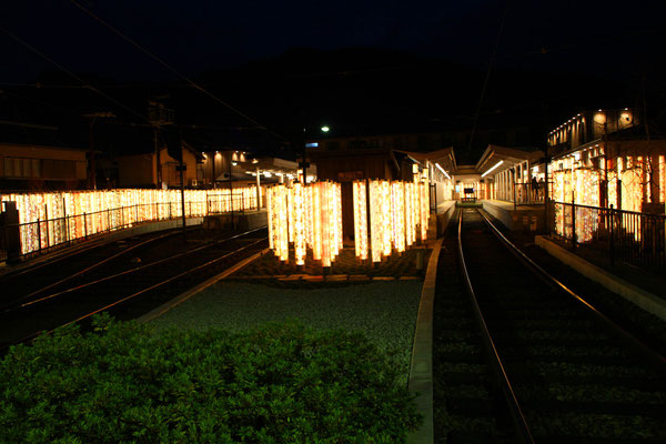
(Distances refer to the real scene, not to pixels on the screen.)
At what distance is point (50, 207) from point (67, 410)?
65.6 feet

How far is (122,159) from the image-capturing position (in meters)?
45.3

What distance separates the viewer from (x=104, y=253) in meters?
19.9

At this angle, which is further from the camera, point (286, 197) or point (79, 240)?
point (79, 240)

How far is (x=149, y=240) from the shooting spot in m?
23.7

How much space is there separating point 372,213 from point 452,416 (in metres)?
8.33

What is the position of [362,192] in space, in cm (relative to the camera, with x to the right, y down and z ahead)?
(77, -77, 1305)

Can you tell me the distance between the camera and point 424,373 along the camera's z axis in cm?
545

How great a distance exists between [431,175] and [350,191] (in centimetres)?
1208

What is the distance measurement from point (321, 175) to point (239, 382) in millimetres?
16078

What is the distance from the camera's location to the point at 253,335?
16.6 feet

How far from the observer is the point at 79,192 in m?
22.6

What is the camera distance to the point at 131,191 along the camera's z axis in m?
28.2

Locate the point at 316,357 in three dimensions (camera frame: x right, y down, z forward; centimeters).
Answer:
(-14, 117, 426)

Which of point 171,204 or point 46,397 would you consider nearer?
point 46,397

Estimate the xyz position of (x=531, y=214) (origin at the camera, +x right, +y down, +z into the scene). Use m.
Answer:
(9.25, -0.34, 23.14)

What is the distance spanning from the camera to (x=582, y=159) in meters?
28.1

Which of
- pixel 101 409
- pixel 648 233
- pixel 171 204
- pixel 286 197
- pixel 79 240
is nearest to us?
pixel 101 409

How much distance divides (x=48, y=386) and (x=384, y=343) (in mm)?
4309

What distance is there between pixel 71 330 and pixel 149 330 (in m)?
0.74

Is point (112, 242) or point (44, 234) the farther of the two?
point (112, 242)

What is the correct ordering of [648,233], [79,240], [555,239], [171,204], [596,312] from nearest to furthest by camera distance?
[596,312]
[648,233]
[555,239]
[79,240]
[171,204]

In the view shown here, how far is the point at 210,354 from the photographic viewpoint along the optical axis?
432cm
